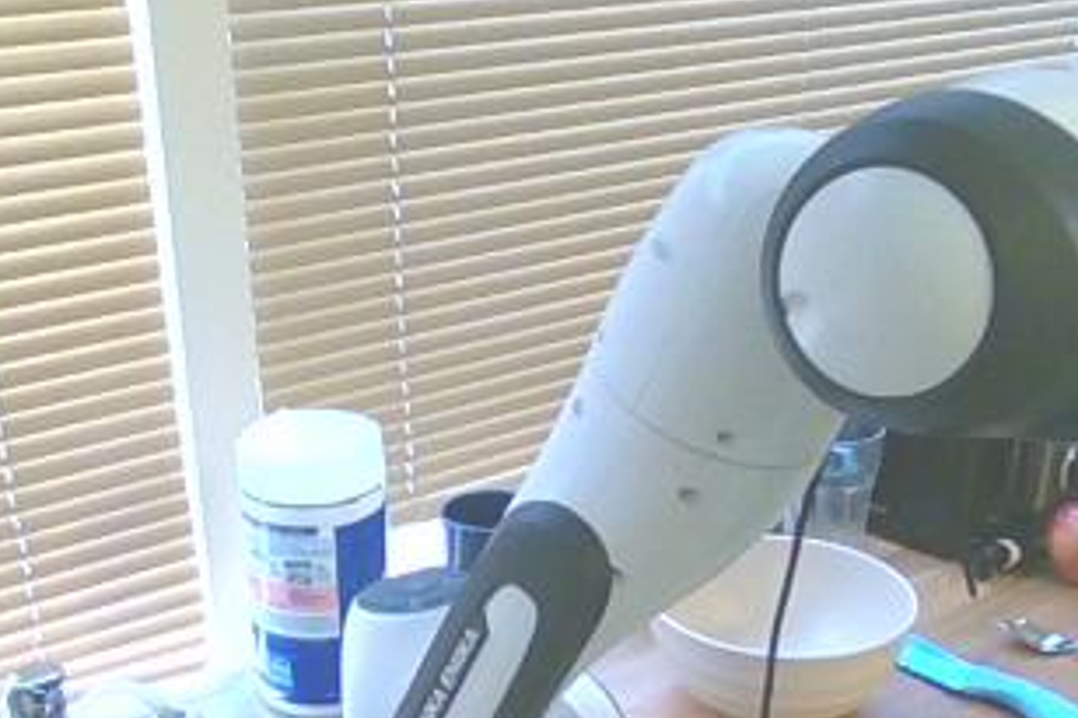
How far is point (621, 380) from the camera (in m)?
0.56
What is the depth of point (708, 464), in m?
0.55
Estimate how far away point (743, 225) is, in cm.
50.9
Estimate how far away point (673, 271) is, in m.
0.53
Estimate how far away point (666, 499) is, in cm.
56.4
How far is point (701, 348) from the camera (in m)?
0.53
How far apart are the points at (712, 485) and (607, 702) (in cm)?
21.7
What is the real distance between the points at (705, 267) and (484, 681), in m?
0.20
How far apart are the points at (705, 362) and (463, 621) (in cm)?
15.8
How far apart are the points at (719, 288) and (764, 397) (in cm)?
4.7
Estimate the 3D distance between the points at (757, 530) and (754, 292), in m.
0.12
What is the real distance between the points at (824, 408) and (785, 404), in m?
0.02
